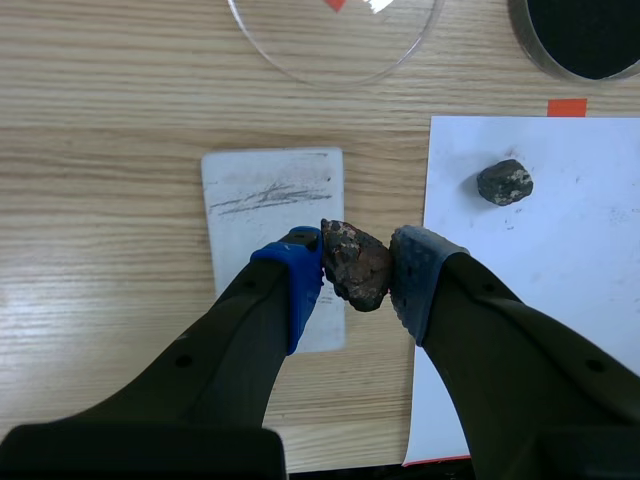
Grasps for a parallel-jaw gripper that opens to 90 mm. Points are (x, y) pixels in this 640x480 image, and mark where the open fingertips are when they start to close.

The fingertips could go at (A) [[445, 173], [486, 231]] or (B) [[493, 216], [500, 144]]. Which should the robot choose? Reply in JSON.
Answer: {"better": "B", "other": "slips"}

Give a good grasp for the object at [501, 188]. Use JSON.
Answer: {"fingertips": [[481, 222], [512, 136]]}

